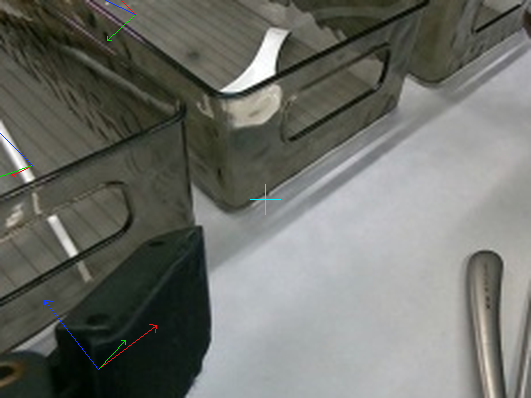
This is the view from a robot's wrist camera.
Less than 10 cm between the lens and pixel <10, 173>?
No.
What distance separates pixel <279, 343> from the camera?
22.1 cm.
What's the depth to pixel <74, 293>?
22.2 cm.
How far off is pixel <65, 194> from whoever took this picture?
18.6 cm.
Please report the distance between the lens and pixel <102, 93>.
26.8 cm.
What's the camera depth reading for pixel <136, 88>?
23.3 cm.
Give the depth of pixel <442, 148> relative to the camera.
30.9 cm.
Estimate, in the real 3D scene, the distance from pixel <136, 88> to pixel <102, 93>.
4.3 cm.
